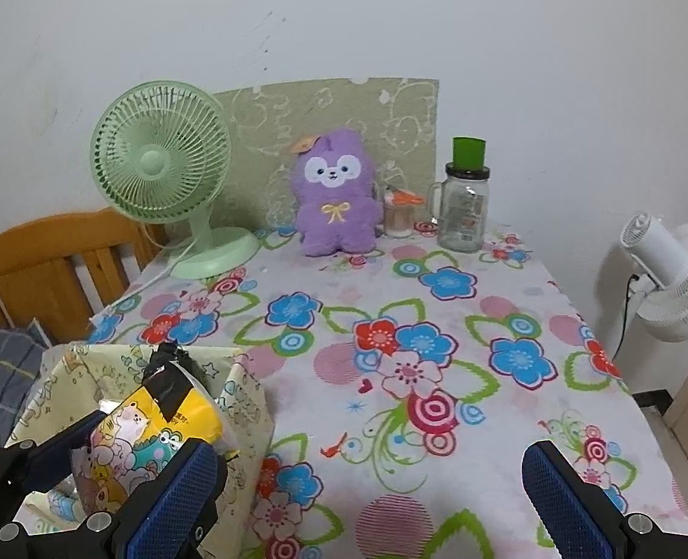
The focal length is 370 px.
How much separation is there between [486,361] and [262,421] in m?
0.239

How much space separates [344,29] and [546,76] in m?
0.375

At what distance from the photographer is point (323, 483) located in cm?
26.3

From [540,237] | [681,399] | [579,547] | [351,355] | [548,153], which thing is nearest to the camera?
[579,547]

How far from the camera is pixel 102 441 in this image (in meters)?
0.118

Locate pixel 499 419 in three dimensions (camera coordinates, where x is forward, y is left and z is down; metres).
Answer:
(0.302, -0.144, 0.126)

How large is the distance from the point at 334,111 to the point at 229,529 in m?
0.631

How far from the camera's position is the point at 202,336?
441 mm

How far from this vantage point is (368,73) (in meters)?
0.581

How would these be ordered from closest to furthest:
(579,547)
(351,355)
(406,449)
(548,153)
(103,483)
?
(579,547) < (103,483) < (406,449) < (351,355) < (548,153)

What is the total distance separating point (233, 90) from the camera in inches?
23.39

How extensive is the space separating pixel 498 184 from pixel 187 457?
2.354 ft

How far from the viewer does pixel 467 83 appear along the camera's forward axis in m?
0.579

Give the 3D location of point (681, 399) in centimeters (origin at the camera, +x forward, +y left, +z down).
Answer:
(88.5, -123.7, 37.9)

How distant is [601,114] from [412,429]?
2.358ft

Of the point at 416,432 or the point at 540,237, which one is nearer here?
the point at 416,432

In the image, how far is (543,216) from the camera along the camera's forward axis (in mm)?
695

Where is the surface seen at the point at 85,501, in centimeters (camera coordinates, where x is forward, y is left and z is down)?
(10.0, 10.5, 8.1)

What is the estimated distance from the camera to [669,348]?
34.16 inches

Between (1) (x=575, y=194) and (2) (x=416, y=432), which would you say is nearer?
(2) (x=416, y=432)

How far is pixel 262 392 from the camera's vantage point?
28.6 centimetres

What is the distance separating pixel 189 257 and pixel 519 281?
1.751 feet

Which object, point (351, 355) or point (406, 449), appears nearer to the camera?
point (406, 449)
